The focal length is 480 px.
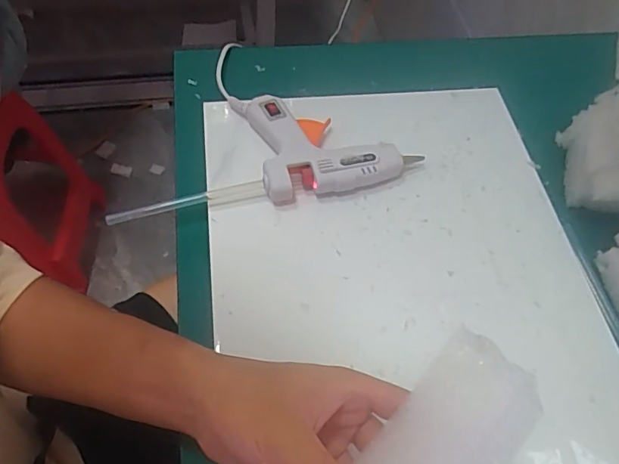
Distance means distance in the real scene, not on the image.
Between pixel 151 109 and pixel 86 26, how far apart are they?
40.5 centimetres

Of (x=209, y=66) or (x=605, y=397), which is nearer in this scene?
(x=605, y=397)

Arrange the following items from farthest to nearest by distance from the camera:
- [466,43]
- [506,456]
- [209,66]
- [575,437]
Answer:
[466,43] > [209,66] > [575,437] > [506,456]

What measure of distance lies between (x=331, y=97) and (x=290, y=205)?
0.440 ft

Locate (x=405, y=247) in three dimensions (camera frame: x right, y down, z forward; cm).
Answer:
(7.9, 1.3, 40.1)

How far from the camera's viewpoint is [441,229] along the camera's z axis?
412mm

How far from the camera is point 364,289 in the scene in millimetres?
380

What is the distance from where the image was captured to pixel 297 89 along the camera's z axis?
0.483 m

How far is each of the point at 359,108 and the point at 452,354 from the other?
0.965ft

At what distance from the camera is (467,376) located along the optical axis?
237mm

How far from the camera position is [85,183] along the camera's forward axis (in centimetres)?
120.4

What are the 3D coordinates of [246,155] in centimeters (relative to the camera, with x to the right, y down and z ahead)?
(-5.8, -7.0, 44.1)

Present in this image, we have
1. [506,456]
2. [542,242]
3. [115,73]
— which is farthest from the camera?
[115,73]

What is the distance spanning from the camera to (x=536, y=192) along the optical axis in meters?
0.434

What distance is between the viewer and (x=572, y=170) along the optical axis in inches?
17.60

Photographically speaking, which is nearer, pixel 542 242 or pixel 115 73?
pixel 542 242

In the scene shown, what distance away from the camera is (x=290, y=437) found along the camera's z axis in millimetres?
236

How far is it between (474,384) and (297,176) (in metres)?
0.233

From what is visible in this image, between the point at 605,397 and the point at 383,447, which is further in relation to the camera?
the point at 605,397

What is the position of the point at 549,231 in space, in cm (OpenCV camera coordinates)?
(20.4, 0.0, 41.3)

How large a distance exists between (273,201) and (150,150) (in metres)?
1.175

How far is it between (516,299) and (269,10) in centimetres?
107.6

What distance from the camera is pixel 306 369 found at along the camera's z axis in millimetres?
271
